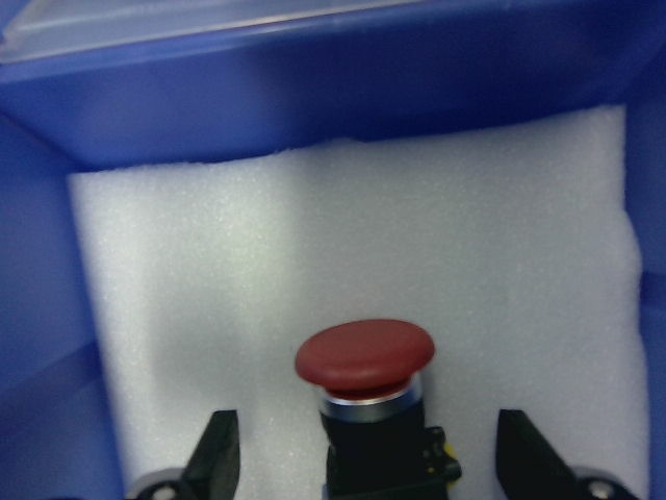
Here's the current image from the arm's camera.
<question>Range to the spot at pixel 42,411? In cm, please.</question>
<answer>Maybe 12.7 cm.</answer>
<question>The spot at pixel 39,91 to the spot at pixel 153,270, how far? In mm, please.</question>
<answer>It's about 59 mm.</answer>
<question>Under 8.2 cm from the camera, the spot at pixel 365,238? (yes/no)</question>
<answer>No.</answer>
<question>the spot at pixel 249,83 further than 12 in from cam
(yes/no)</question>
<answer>No.</answer>
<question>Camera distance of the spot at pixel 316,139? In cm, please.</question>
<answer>The depth is 14.9 cm.</answer>
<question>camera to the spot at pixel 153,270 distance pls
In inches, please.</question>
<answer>6.0 in.</answer>
